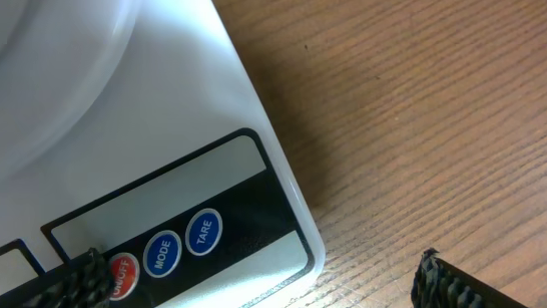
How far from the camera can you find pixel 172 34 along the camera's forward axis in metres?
0.095

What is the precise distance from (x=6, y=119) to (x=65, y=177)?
0.021 metres

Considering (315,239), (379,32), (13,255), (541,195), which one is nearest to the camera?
(13,255)

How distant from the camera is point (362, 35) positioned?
13.5 centimetres

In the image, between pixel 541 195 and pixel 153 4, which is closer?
pixel 153 4

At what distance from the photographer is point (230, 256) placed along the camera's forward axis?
10.5 cm

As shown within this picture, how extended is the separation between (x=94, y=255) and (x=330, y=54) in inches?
4.29

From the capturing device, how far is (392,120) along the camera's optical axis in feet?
0.454

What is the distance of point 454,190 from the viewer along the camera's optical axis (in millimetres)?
146

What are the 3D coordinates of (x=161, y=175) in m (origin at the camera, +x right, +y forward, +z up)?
(-0.033, 0.096, -0.006)

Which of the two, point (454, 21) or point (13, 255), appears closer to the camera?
point (13, 255)

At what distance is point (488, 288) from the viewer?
0.075 meters

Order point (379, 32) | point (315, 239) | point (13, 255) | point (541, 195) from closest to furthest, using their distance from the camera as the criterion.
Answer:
point (13, 255) < point (315, 239) < point (379, 32) < point (541, 195)

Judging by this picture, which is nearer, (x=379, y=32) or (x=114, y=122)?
(x=114, y=122)

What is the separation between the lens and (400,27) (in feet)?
0.457

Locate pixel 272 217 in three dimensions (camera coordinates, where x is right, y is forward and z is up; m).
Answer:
(0.000, 0.107, -0.021)

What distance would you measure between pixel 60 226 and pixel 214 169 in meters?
0.046

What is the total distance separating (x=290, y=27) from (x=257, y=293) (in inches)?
3.89

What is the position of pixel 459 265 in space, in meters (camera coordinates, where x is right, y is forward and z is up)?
(0.084, 0.147, -0.050)

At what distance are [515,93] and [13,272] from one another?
20.6cm

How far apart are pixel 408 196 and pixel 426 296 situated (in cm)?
5.4

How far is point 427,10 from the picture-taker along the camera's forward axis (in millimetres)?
142

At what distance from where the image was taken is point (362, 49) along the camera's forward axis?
0.135 metres
